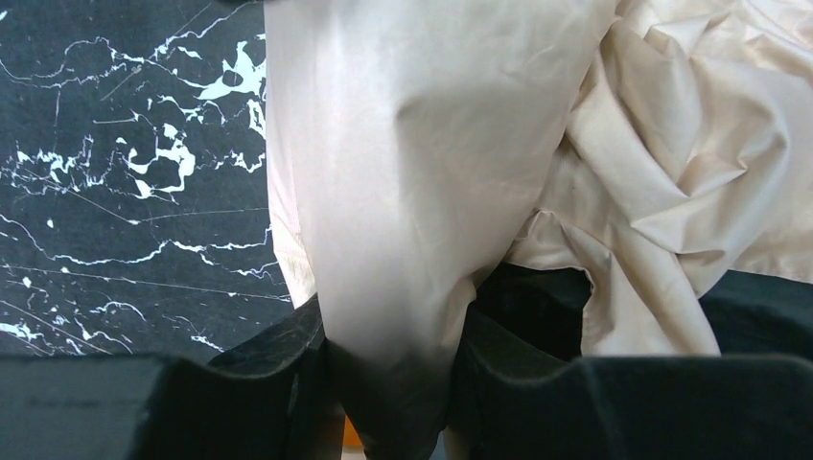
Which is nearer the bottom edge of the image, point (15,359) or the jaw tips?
point (15,359)
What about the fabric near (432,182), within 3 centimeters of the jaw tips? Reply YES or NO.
NO
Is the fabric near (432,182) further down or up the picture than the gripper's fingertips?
up
